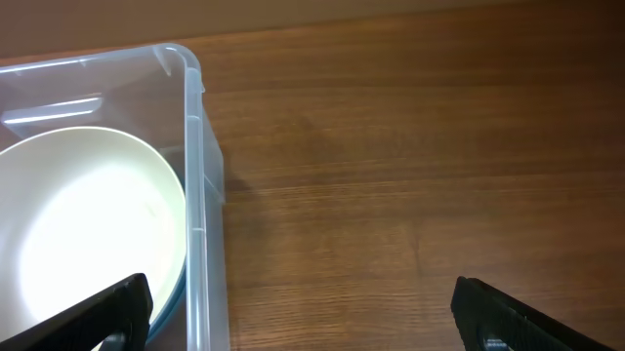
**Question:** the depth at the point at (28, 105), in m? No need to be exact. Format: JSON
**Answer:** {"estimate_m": 0.27}

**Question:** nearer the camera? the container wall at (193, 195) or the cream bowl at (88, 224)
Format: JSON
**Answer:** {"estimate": "container wall"}

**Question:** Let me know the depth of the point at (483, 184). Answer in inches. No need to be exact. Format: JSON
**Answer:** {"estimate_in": 13}

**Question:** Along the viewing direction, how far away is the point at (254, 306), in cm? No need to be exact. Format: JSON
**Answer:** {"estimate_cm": 30}

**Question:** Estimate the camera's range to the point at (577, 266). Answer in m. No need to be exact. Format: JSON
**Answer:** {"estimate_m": 0.30}

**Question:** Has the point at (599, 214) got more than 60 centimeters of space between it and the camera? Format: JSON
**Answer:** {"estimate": false}

